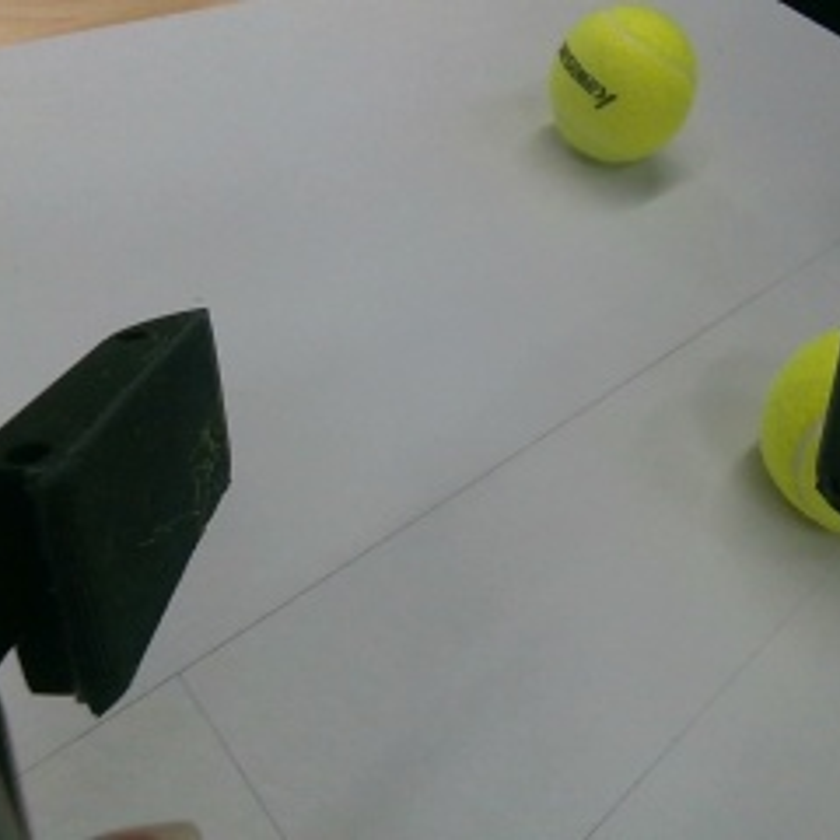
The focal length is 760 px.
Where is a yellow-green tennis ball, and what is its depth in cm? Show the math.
Position in the image: (799, 400)
Endpoints: (798, 350), (810, 514)
Span in the image = √((810 - 798)² + (514 - 350)²) = 164 px
True span ≈ 5.1 cm
Distance from the camera = focal length × true span / span in the image = 760 × 5.1 / 164 = 23.6 cm
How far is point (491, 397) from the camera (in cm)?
25.8
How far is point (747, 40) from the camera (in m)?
0.48
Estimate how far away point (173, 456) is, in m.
0.09
